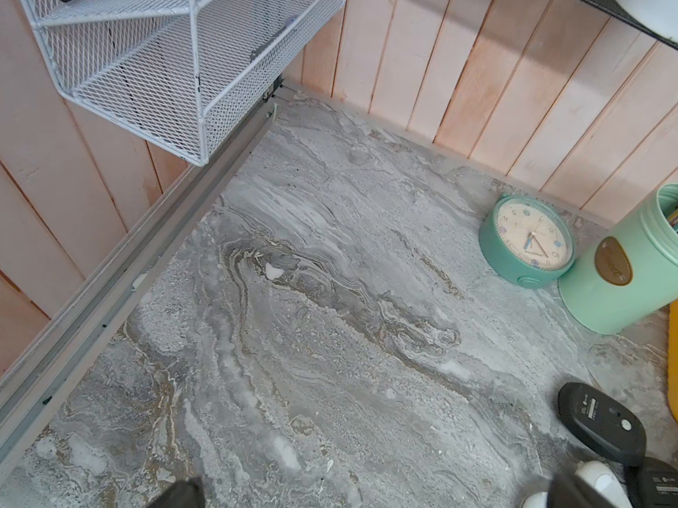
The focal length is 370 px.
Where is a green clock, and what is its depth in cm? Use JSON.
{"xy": [524, 233], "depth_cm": 48.0}
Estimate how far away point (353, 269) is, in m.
0.43
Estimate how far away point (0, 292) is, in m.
0.31
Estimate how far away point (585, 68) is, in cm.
47.4
